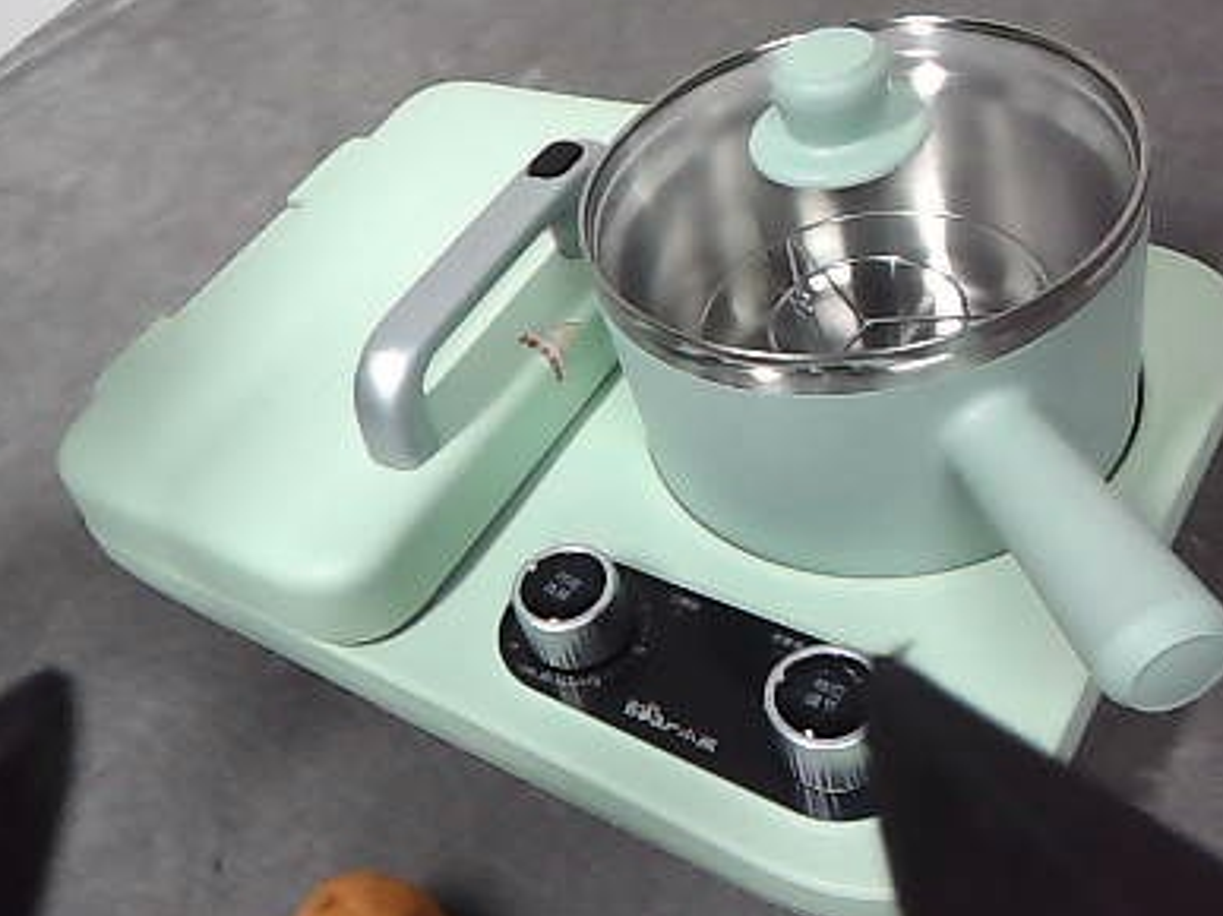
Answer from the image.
[request] Putting the knob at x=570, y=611 into the spot the lid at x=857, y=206 currently occupies means moving it which way in the image, left or right?
A) left B) right
[reply] B
[request] Is the lid less likely than the knob to fit entirely within the robot hand?
A) yes B) no
[reply] A
[request] If I stand where the camera is, which way do I move my hand to go from the knob to the lid, left or right?
A) left B) right
[reply] B
[request] Suppose a gap were cut just big enough for the knob to drop through. Could the lid be dropped through it?
A) yes B) no
[reply] B
